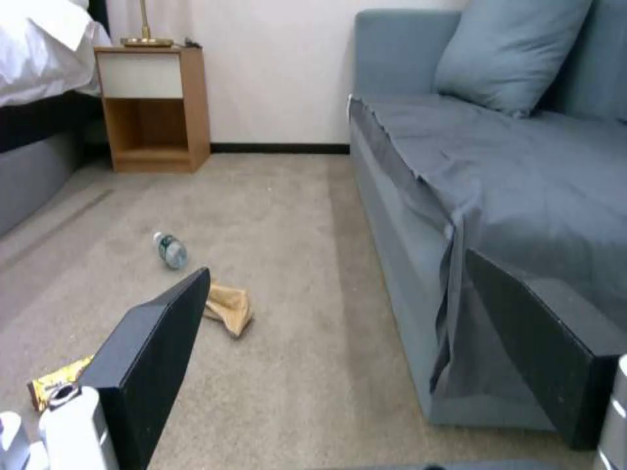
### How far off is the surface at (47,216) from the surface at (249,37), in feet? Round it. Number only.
4

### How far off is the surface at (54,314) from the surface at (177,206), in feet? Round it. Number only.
2

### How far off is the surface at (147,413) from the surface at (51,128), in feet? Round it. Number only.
5

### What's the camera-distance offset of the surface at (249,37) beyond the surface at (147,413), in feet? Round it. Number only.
5

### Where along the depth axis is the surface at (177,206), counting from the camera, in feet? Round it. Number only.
4

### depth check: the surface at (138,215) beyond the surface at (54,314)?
Yes

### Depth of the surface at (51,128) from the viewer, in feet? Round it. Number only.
4

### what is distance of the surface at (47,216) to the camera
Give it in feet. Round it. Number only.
4

